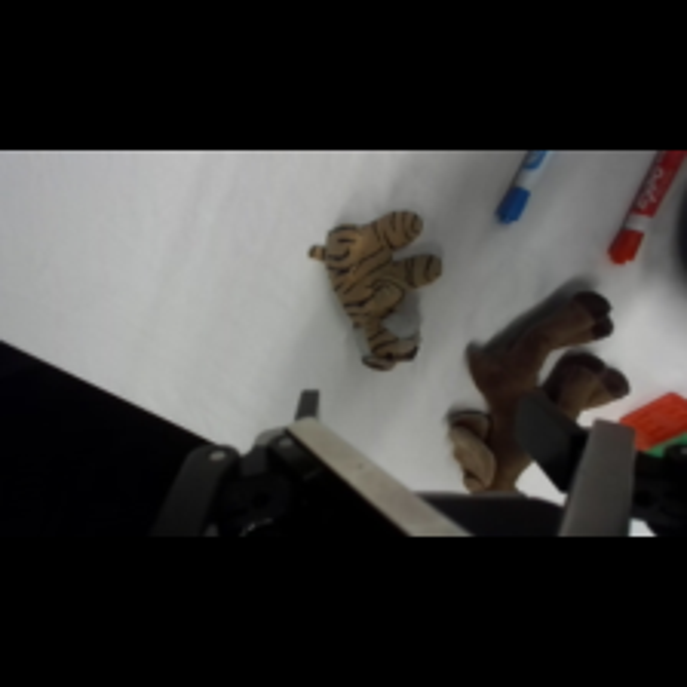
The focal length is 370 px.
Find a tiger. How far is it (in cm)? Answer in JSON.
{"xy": [366, 277], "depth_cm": 31.8}
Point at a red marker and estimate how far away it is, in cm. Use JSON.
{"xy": [627, 246], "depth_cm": 31.6}
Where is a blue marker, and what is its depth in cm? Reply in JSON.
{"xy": [516, 200], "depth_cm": 31.6}
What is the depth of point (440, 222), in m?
0.34
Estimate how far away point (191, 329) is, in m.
0.40
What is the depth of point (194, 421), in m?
0.43
